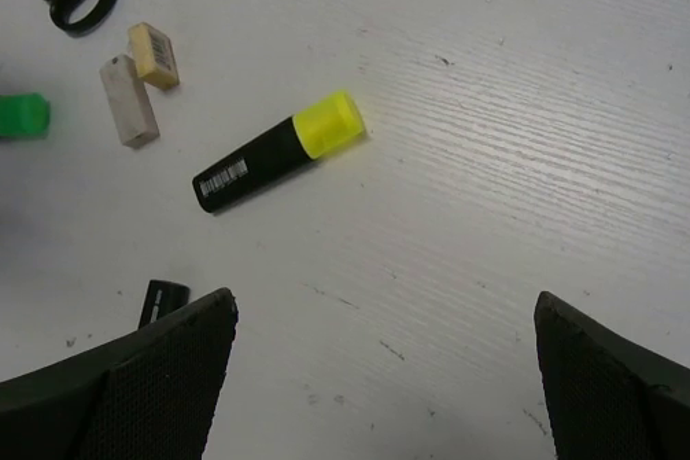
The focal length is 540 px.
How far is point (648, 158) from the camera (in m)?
0.252
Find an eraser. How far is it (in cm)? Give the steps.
Pixel: (126, 91)
Edges: (116, 58), (142, 144)
Size in the image = √((142 - 116)² + (144 - 58)²) = 90 px
Physical size ≈ 5.7 cm
Distance from the camera = focal length × physical size / size in the image = 540 × 5.7 / 90 = 34.2 cm
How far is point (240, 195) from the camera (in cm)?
30.2
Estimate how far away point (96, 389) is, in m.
0.084
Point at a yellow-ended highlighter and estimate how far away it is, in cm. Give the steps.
Pixel: (318, 131)
Edges: (266, 132), (288, 174)
Size in the image = √((288 - 266)² + (174 - 132)²) = 47 px
Physical size ≈ 2.5 cm
Distance from the camera = focal length × physical size / size in the image = 540 × 2.5 / 47 = 28.7 cm
